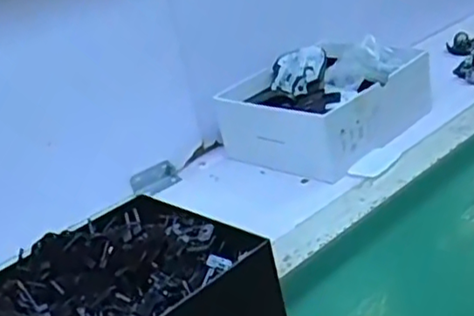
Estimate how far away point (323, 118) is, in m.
0.849
